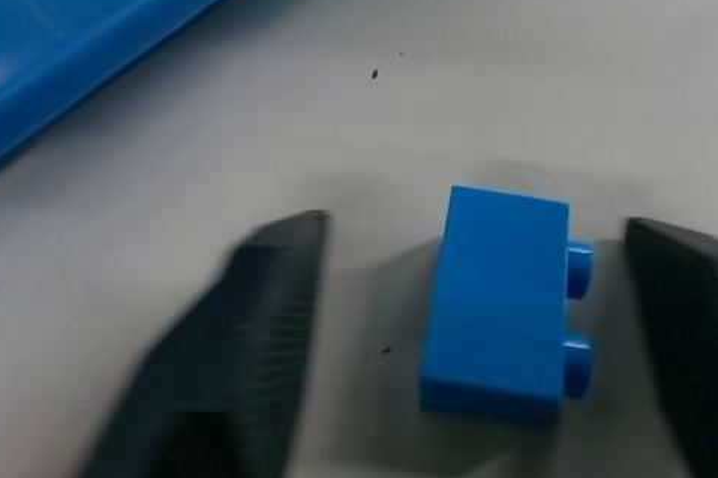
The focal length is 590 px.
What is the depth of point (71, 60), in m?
0.094
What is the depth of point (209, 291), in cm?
7.6
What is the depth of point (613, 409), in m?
0.087
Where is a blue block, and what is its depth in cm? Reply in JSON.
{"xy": [502, 357], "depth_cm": 8.2}
